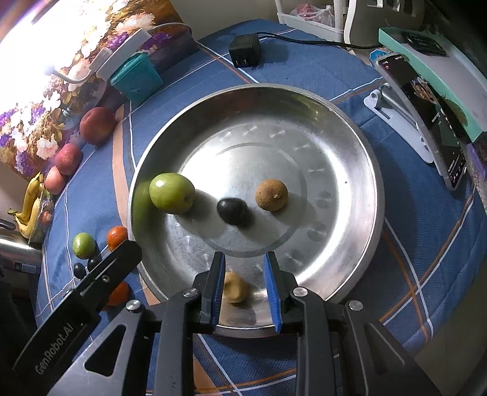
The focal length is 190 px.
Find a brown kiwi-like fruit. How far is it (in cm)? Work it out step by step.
Location: (271, 193)
Edge pixels: (255, 195), (288, 195)
Size in the image = 288 - 255 = 33 px
True size ≈ 2.6 cm
Distance from the camera = focal length · true size / size in the image = 190 · 2.6 / 33 = 15.0 cm
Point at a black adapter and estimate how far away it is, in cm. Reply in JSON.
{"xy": [244, 48], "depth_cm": 19.3}
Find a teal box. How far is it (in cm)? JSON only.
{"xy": [136, 79], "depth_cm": 22.8}
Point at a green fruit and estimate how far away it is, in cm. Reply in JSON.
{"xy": [171, 191], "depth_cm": 15.2}
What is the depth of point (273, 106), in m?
0.174
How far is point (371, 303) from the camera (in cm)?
11.6
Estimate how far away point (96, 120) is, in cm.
23.5
